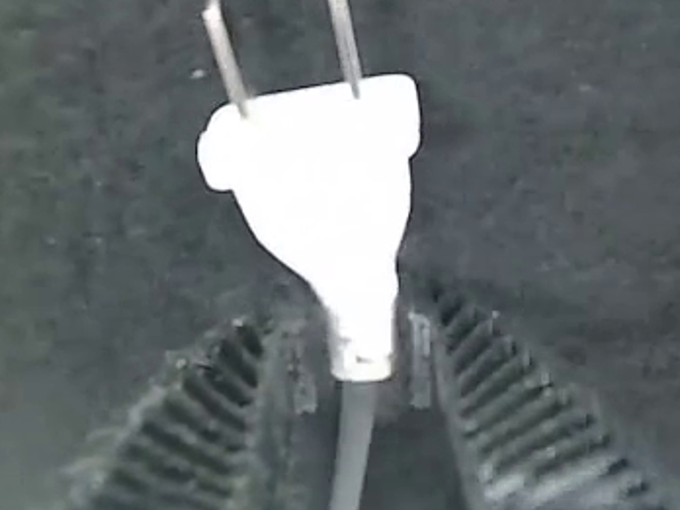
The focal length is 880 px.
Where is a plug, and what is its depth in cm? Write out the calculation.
Location: (309, 159)
Endpoints: (202, 171), (409, 181)
Size in pixels = √((409 − 202)² + (181 − 171)²) = 207 px
Actual size ≈ 2.4 cm
Distance = focal length × actual size ÷ size in pixels = 880 × 2.4 ÷ 207 = 10.2 cm
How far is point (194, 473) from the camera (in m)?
0.089
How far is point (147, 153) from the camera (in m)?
0.106
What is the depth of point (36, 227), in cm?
10.9
